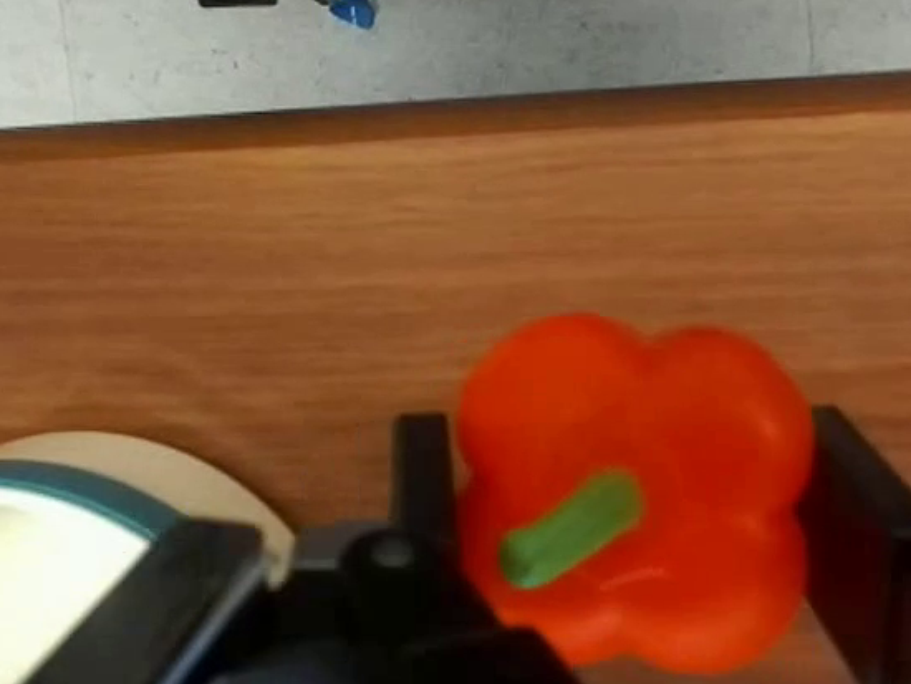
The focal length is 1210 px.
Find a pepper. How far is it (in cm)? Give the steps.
Location: (631, 436)
Opposite edges: (620, 654), (640, 335)
Size in pixels = sqrt((640 - 620)^2 + (654 - 335)^2) = 320 px
Physical size ≈ 4.2 cm
Distance = focal length * physical size / size in pixels = 1210 * 4.2 / 320 = 15.9 cm
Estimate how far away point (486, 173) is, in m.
0.266
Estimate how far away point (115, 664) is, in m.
0.105
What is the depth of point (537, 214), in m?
0.266
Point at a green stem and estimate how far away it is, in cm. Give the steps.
Location: (550, 544)
Opposite edges: (504, 576), (637, 483)
Size in pixels = sqrt((637 - 504)^2 + (576 - 483)^2) = 162 px
Physical size ≈ 2.0 cm
Distance = focal length * physical size / size in pixels = 1210 * 2.0 / 162 = 14.9 cm
